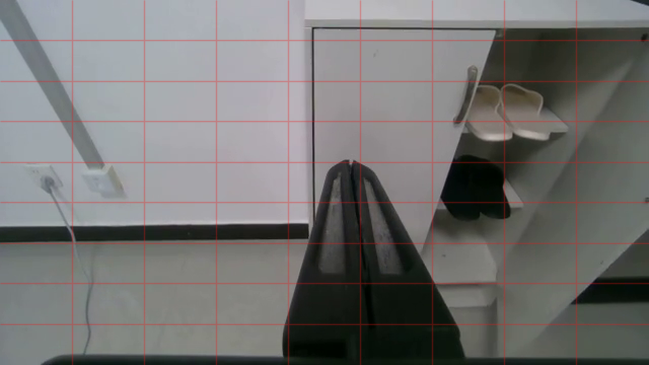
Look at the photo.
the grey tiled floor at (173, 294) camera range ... 1000 millimetres
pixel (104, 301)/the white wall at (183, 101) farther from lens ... pixel (104, 301)
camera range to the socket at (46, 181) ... 953 millimetres
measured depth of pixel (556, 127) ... 658 millimetres
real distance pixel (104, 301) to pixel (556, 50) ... 1334 millimetres
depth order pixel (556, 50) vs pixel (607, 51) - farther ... pixel (556, 50)
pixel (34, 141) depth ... 868 millimetres
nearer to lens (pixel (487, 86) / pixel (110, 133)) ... pixel (487, 86)
